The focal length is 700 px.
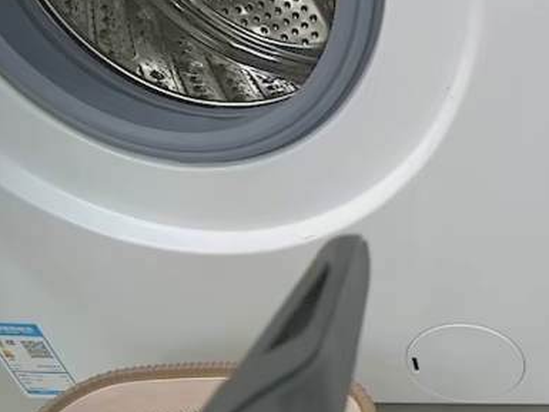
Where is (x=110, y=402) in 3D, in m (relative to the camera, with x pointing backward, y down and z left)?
(-0.681, 0.172, 0.137)

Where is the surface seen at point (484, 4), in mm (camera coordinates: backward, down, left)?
(-443, -131, -131)

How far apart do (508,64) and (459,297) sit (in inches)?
8.76

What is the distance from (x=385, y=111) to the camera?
1.757 ft

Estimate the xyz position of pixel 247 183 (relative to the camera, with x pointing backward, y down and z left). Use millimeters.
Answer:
(-615, -19, 21)

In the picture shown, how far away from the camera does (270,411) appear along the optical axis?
0.084 meters

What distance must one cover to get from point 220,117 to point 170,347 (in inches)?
9.91

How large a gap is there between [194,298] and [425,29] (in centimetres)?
33.9

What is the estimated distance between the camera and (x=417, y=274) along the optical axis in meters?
0.596

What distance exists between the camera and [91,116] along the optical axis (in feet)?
2.086

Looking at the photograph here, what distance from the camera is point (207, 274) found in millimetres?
668

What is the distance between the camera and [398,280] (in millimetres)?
606

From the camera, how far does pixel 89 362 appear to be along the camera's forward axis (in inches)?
31.39

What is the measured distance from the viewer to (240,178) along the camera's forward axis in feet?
2.021

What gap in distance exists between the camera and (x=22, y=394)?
0.936 meters
